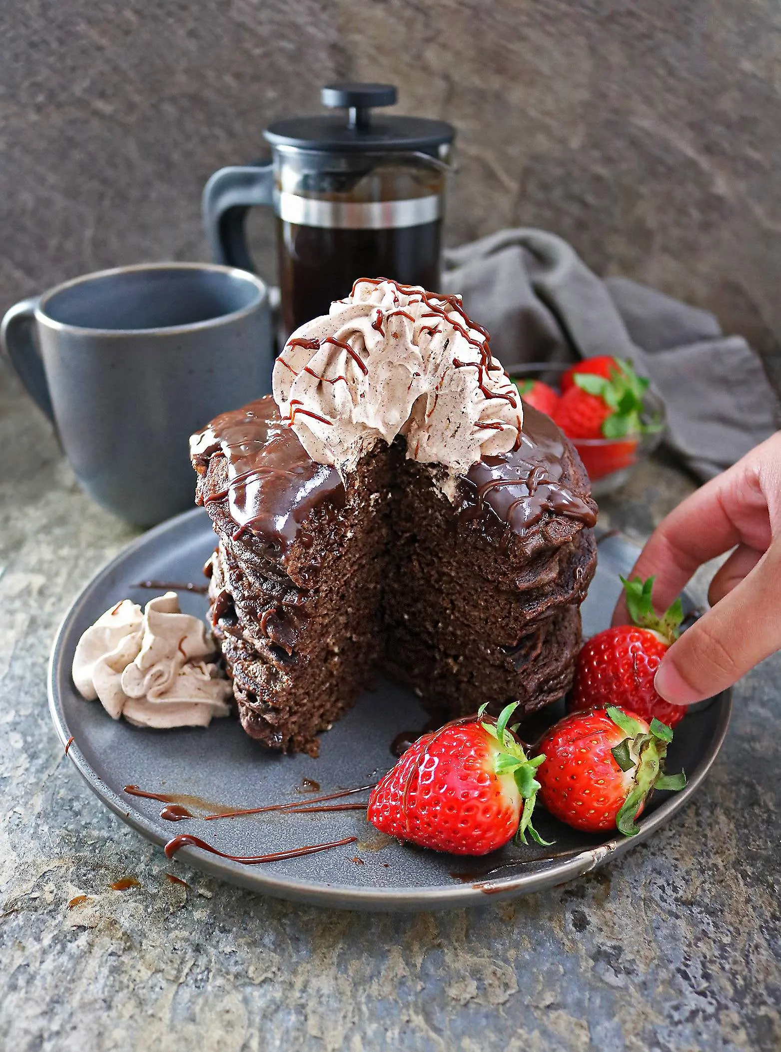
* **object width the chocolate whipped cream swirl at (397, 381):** 7.5 centimetres.
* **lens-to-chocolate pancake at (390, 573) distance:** 47.7 centimetres.
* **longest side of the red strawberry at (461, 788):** 5.2 centimetres.
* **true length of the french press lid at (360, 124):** 6.8 centimetres.
